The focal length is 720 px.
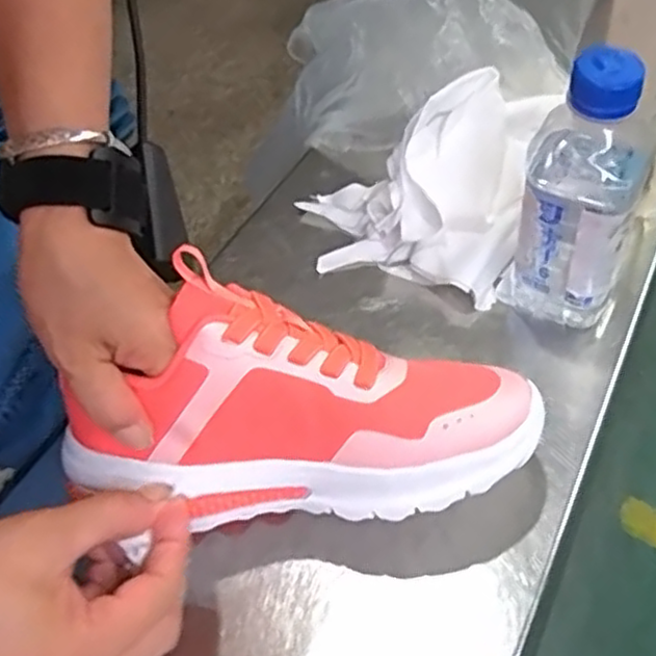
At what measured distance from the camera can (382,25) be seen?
51.4cm

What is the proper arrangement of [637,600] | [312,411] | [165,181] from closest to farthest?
[312,411], [637,600], [165,181]

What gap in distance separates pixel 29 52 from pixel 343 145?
10.53 inches

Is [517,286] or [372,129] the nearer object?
[517,286]

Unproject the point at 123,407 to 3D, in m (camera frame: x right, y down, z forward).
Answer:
(-0.084, 0.032, 0.313)

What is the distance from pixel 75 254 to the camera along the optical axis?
1.012 ft

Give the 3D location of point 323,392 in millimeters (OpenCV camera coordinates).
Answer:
(-1, 26, 307)

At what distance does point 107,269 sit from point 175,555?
0.395ft

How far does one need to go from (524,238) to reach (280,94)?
4.745 feet

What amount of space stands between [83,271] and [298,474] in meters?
0.126

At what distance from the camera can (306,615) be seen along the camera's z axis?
345 millimetres

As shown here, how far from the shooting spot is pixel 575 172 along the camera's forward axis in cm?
33.0

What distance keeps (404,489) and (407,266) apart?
178 mm

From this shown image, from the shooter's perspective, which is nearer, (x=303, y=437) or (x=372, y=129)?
(x=303, y=437)

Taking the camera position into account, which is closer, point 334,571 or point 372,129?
point 334,571

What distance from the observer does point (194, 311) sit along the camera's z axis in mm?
316

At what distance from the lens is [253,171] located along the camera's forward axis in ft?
2.349

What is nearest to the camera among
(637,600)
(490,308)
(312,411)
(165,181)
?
(312,411)

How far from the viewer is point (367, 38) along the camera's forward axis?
0.532 m

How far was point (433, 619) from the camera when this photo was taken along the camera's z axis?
0.333m

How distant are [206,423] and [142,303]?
5.8 cm

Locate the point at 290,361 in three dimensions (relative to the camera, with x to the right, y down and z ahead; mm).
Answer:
(-15, 13, 309)

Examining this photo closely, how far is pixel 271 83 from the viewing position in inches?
68.49
